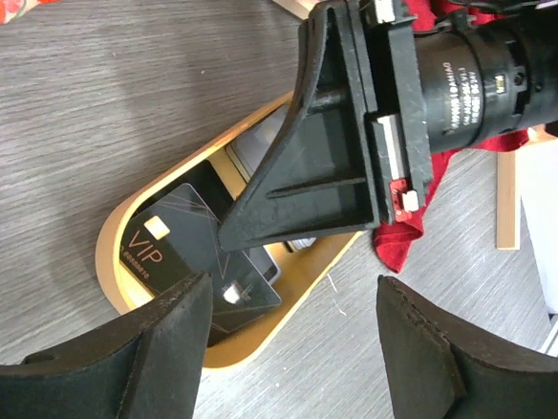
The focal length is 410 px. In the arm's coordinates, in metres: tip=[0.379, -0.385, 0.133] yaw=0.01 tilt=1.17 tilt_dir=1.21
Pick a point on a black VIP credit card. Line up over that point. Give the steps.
Black VIP credit card: pixel (169, 248)
Going straight down, the gripper lands at: (165, 287)
Gap right in the picture ≈ -0.010 m
Gap up in the picture ≈ 0.020 m
Picture right, in the arm's axes = (cos(yaw), sin(yaw)) = (cos(0.01), sin(0.01)) = (1.000, 0.010)
Picture up, in the arm's axes = (-sin(yaw), cos(yaw)) = (-0.010, 1.000)
Move = gap right × picture right + gap up × picture up = -0.010 × (1.000, 0.010) + 0.020 × (-0.010, 1.000) = (-0.010, 0.020) m
Goal = tip + move = (0.379, -0.385) + (-0.010, 0.020) = (0.369, -0.365) m
Length of the move = √((-0.010)² + 0.020²) = 0.022 m
Lined up to begin with (within 0.02 m)? 0.022 ≥ 0.02, so no
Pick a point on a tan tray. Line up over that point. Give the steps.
Tan tray: pixel (304, 265)
Going straight down, the gripper lands at: (165, 287)
Gap right in the picture ≈ 0.080 m
Gap up in the picture ≈ 0.015 m
Picture right, in the arm's axes = (cos(yaw), sin(yaw)) = (cos(0.01), sin(0.01)) = (1.000, 0.010)
Picture up, in the arm's axes = (-sin(yaw), cos(yaw)) = (-0.010, 1.000)
Move = gap right × picture right + gap up × picture up = 0.080 × (1.000, 0.010) + 0.015 × (-0.010, 1.000) = (0.080, 0.016) m
Goal = tip + move = (0.379, -0.385) + (0.080, 0.016) = (0.459, -0.369) m
Length of the move = √(0.080² + 0.016²) = 0.082 m
Lined up to begin with (within 0.02 m)? 0.082 ≥ 0.02, so no
